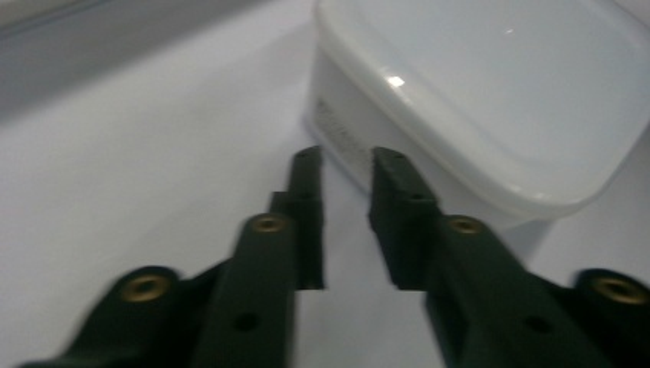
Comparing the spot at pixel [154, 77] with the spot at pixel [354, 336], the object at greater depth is the spot at pixel [154, 77].
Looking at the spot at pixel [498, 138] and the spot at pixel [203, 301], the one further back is the spot at pixel [498, 138].
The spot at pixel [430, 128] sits 10cm from the camera.
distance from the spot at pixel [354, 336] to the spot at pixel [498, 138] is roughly 9cm
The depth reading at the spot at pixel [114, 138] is 14cm.
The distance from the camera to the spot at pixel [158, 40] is 17cm.
